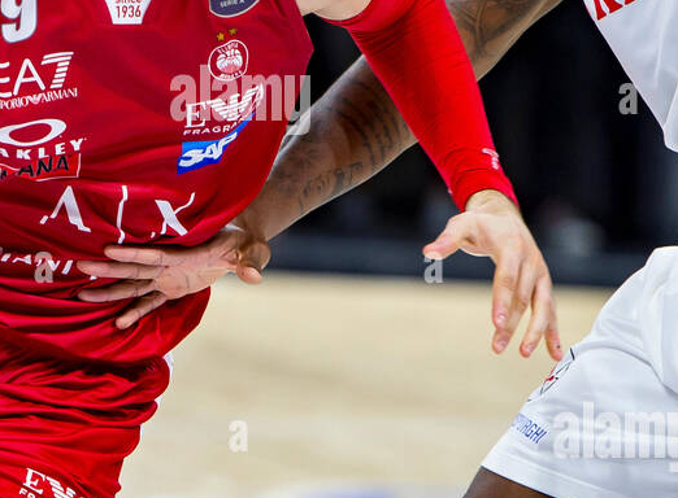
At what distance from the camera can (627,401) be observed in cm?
326

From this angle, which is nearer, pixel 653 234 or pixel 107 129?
pixel 107 129

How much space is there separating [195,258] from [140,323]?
15 cm

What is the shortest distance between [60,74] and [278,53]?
40 cm

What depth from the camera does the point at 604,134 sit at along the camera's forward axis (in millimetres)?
10868

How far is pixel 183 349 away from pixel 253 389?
763 mm

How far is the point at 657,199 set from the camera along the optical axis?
36.5 feet

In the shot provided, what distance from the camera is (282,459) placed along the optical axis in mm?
6785

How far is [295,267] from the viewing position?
1056cm

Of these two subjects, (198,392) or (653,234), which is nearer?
(198,392)

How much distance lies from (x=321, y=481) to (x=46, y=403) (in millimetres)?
3319

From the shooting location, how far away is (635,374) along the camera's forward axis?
3278 millimetres

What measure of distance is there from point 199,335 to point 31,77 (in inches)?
227

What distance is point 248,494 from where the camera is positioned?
6.28 metres

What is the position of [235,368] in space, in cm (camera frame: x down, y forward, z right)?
(50, 817, -43)

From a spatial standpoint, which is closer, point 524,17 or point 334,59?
point 524,17

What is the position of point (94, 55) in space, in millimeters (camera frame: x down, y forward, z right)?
(-321, 3195, -405)

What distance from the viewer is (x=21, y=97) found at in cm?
317

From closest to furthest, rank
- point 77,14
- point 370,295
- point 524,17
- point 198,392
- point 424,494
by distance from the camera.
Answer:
point 77,14, point 524,17, point 424,494, point 198,392, point 370,295

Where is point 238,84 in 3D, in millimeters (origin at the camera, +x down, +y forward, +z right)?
(-282, 3330, -173)

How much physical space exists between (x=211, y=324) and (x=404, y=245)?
2.29m

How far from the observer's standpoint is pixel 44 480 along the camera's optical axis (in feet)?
10.5

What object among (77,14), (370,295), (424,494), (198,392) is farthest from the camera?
(370,295)
